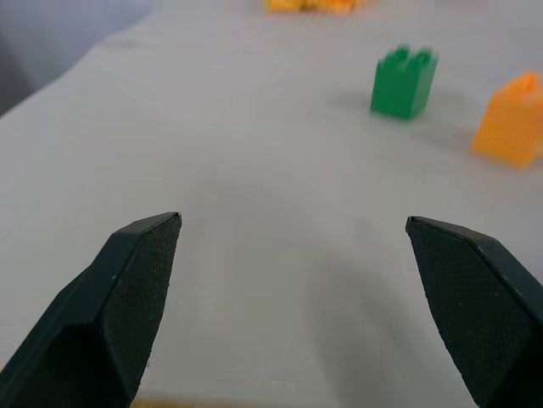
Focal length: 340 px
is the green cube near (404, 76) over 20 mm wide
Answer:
Yes.
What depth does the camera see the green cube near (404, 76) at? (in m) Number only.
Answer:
0.219
